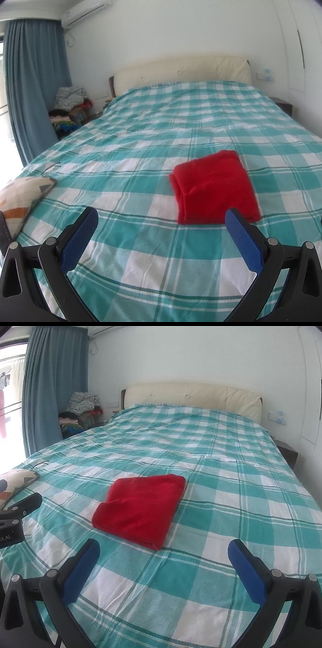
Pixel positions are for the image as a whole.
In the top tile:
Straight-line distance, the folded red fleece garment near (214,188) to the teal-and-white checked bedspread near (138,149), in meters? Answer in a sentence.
The Euclidean distance from the folded red fleece garment near (214,188) to the teal-and-white checked bedspread near (138,149) measures 0.40 meters.
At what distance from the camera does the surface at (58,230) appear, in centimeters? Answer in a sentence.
Along the camera's viewing axis, the surface at (58,230) is 32 centimeters out.
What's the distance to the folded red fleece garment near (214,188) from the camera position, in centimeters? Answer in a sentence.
The camera sees the folded red fleece garment near (214,188) at a depth of 33 centimeters.
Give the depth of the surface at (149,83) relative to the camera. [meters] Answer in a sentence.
Seen from the camera, the surface at (149,83) lies at a depth of 1.55 meters.
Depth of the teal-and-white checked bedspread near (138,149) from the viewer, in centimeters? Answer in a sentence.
The teal-and-white checked bedspread near (138,149) is at a depth of 65 centimeters.
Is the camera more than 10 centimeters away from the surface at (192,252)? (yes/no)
Yes.
